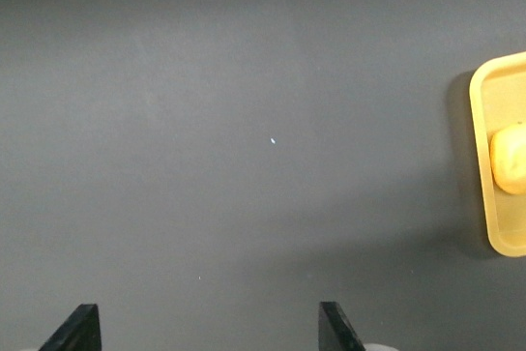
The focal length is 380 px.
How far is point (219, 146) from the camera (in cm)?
51.9
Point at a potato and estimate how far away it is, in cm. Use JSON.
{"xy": [516, 155], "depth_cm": 46.1}
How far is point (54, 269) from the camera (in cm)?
55.4
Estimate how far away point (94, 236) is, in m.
0.545
